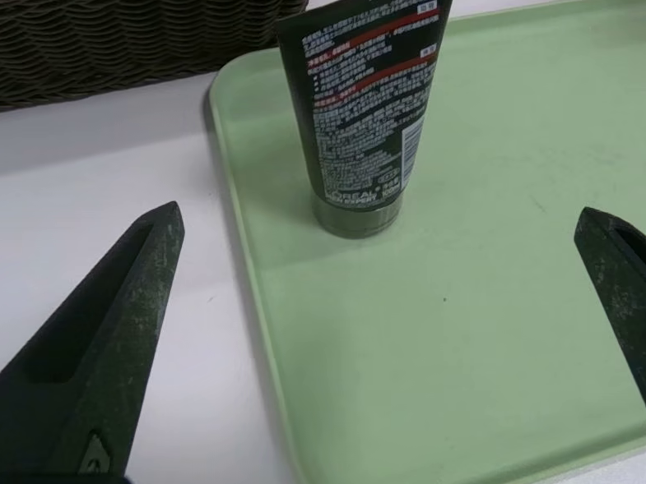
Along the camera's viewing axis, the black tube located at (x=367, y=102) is 20.3 centimeters out.
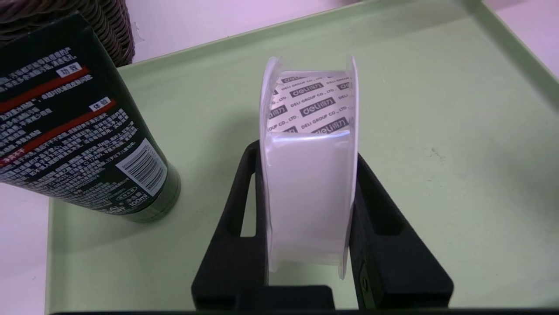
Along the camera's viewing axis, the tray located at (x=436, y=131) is 21.1 centimeters out.
